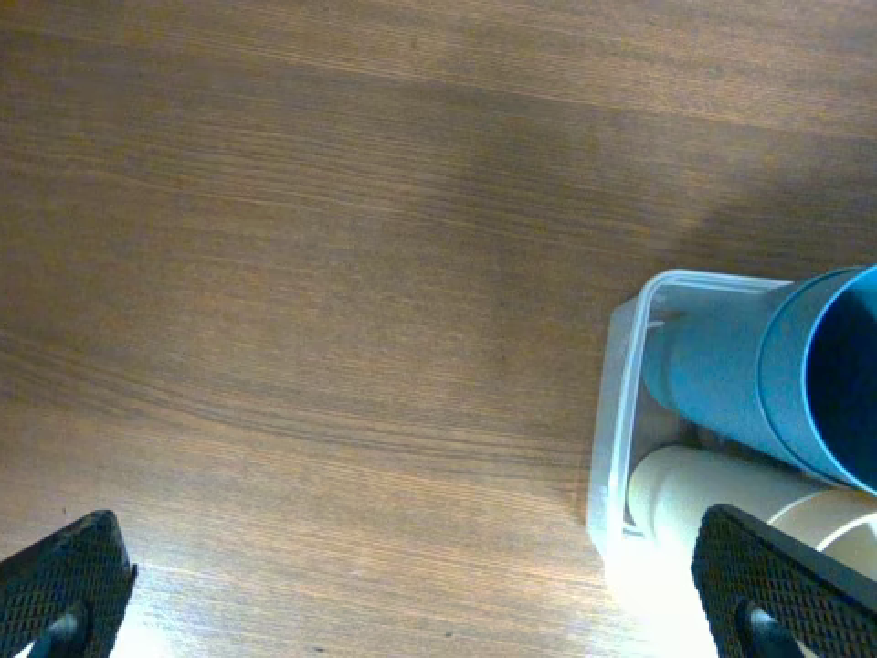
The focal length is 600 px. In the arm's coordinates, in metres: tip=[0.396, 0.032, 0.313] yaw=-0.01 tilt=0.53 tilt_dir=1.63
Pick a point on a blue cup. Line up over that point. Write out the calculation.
Blue cup: at (837, 371)
Spot straight below the gripper: (436, 413)
Offset right in the picture ≈ 0.205 m
Offset up in the picture ≈ 0.030 m
Picture right, in the arm's axes = (cos(yaw), sin(yaw)) = (cos(-0.01), sin(-0.01)) = (1.000, -0.010)
Picture up, in the arm's axes = (-sin(yaw), cos(yaw)) = (0.010, 1.000)
Move = offset right × picture right + offset up × picture up = 0.205 × (1.000, -0.010) + 0.030 × (0.010, 1.000) = (0.205, 0.028) m
Goal = tip + move = (0.396, 0.032) + (0.205, 0.028) = (0.601, 0.060) m
Length of the move = √(0.205² + 0.028²) = 0.207 m
Already lined up (within 0.02 m)? 0.207 ≥ 0.02, so no
